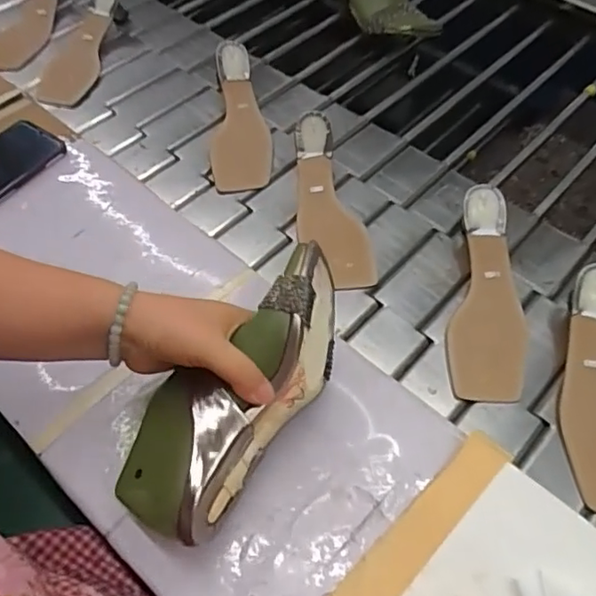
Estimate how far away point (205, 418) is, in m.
0.405
